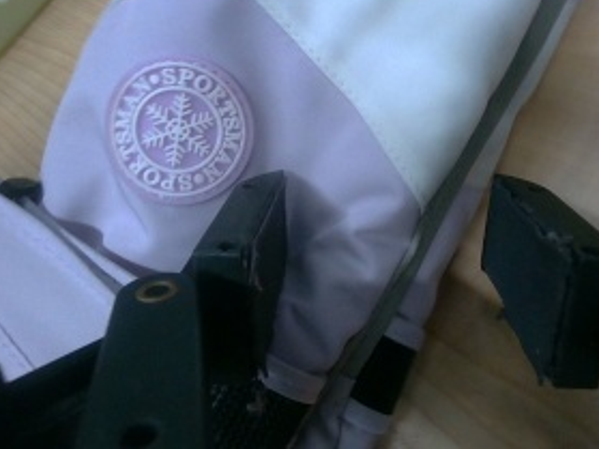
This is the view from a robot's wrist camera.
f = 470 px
If the aim is to nudge the glove so it ends up further from the snowflake badge, should the gripper contact the glove on its right or left side from the camera's perspective?
Answer: Left.
If a zoomed-in crop is centered on the glove and I want it on the snowflake badge instead, which way do I slide the crop, right or left?
Answer: Left.
